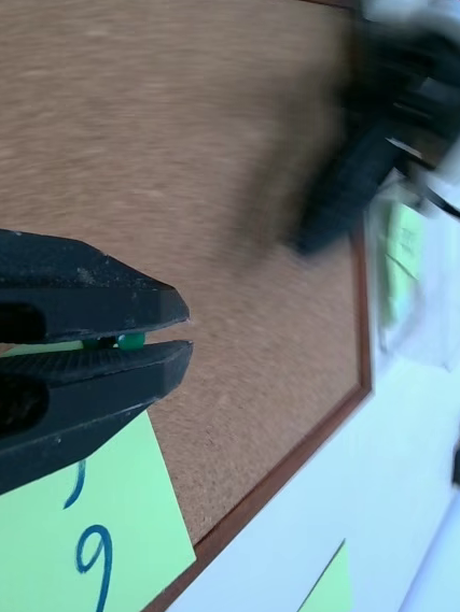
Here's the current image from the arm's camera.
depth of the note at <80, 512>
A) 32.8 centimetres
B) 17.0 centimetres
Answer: B
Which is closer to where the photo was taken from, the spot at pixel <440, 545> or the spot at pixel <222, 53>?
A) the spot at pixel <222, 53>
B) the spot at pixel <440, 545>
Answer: A
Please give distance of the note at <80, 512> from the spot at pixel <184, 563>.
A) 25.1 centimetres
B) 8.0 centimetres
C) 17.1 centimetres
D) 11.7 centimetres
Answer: B
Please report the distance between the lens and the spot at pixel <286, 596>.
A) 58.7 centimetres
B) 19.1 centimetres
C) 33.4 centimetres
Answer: C
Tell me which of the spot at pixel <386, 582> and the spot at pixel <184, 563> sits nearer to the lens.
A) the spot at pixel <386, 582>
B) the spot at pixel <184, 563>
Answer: B
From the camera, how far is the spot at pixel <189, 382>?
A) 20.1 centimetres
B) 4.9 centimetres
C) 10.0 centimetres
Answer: A
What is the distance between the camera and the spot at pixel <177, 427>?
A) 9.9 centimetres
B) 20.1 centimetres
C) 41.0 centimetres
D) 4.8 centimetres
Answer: B
